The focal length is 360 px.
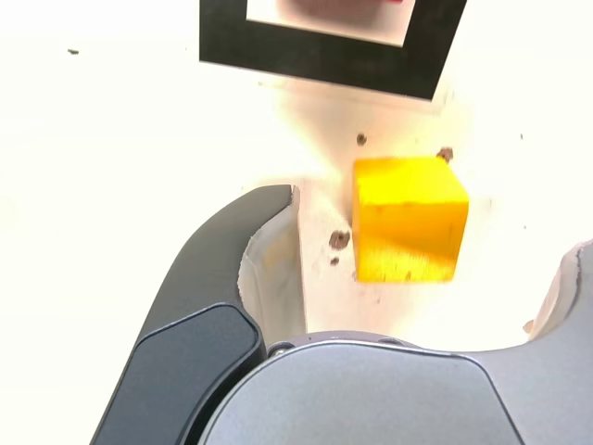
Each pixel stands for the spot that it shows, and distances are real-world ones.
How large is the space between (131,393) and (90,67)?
13.8cm

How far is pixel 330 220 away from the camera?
0.551ft

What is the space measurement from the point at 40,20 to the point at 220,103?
2.97 inches

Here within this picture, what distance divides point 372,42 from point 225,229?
0.292ft

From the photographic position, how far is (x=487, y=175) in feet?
0.491

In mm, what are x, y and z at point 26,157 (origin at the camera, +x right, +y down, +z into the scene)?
(-128, -31, 171)

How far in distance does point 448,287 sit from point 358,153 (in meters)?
0.085

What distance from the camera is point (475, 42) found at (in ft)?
0.417

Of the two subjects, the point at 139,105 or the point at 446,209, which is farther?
the point at 139,105

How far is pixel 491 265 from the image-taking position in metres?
0.171

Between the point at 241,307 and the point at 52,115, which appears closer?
the point at 241,307

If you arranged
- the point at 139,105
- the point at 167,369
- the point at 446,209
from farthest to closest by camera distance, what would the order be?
1. the point at 139,105
2. the point at 446,209
3. the point at 167,369

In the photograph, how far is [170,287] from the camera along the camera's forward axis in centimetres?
8.0

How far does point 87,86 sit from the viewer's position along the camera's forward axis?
15.1cm

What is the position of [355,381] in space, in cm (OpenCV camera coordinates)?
(0.9, 2.4, 5.5)

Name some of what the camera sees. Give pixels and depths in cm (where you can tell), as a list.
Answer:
- red cube (371, 0)
- yellow cube (407, 218): 12.3 cm

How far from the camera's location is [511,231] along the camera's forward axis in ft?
0.528

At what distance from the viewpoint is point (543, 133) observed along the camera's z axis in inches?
5.49
